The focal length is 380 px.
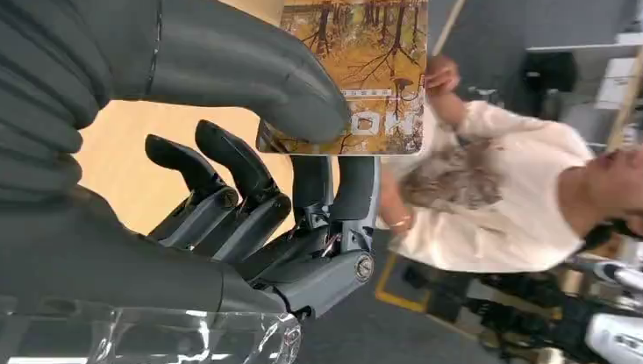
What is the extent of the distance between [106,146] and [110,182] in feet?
0.127

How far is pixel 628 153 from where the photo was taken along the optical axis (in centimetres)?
63.9

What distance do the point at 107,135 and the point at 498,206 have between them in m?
0.729

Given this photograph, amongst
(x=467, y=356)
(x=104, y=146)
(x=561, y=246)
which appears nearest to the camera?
(x=104, y=146)

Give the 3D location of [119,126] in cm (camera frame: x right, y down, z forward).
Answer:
(-20.6, -5.7, 39.7)

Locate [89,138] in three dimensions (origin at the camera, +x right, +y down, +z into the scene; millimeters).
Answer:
(-225, -43, 379)

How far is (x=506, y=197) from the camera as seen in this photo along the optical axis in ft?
2.618

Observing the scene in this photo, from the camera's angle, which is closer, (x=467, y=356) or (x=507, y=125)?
(x=507, y=125)

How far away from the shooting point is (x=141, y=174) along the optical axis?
424 millimetres

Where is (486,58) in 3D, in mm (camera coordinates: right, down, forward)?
(1025, -769, 2296)

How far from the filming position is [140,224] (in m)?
0.436

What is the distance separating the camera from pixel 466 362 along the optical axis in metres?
2.673

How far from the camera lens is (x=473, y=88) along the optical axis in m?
2.262

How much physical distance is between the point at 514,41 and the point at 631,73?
0.751m

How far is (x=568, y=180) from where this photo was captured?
0.735m

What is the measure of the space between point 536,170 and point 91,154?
792mm

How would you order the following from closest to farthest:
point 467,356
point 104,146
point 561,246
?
point 104,146
point 561,246
point 467,356

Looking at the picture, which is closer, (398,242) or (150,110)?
(150,110)

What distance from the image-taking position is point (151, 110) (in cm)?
41.6

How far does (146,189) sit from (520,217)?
70.3 centimetres

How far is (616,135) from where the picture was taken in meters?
2.279

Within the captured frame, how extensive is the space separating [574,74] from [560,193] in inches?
92.01

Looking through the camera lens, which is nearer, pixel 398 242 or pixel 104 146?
pixel 104 146
